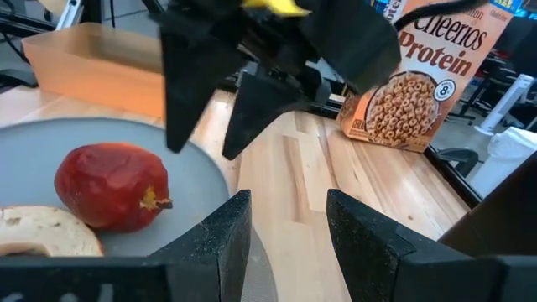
### Forward distance along the gripper's axis, fingertips to the bagel located at (42, 230)? Reply in plain English.
The fingertips would draw even with the bagel located at (42, 230) after a forward move of 7.2 centimeters.

### From the wrist cam's point of view, where is the bagel located at (42, 230) relative to the gripper's aim, horizontally and vertically? Reply in plain English.
The end effector points straight at the bagel located at (42, 230) after shifting 17.8 centimeters left and 6.9 centimeters down.

